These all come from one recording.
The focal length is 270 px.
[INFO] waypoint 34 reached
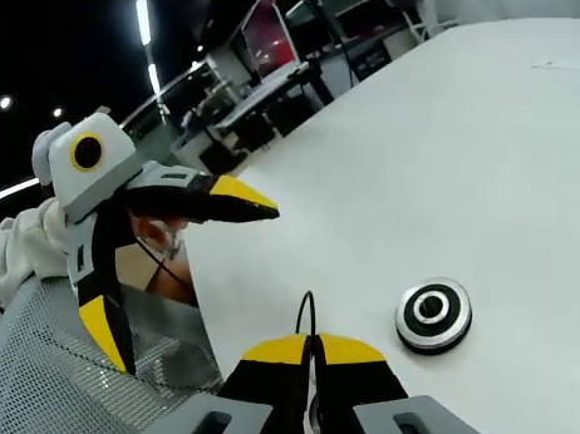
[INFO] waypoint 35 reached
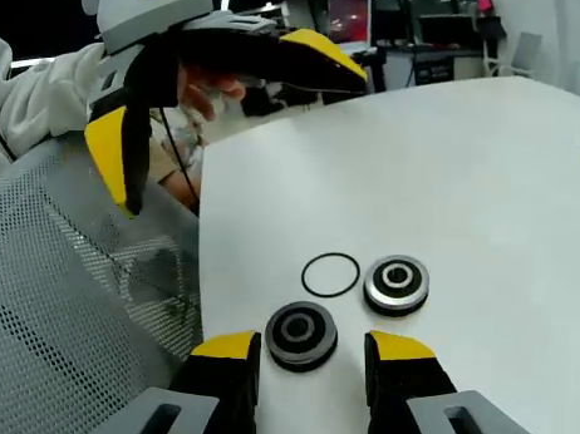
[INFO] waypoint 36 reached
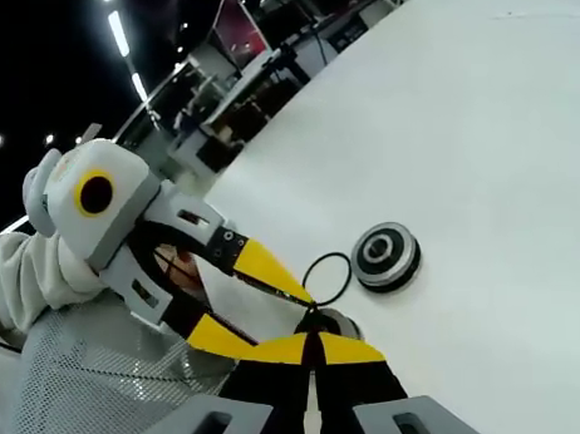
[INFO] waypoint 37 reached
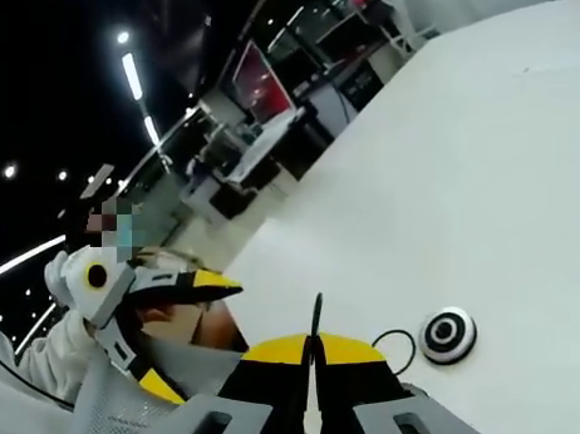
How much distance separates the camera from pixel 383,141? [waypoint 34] ~12.7 inches.
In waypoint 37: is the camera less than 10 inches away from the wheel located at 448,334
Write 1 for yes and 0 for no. 1
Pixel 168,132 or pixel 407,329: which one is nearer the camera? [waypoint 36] Pixel 407,329.
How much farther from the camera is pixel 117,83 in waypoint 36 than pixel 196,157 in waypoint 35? 92.8 inches.
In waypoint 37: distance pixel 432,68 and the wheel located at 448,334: ~27.4 inches.
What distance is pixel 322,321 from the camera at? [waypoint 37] ~10.6 inches.
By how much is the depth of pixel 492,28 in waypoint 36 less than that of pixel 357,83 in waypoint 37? 67.8 inches.
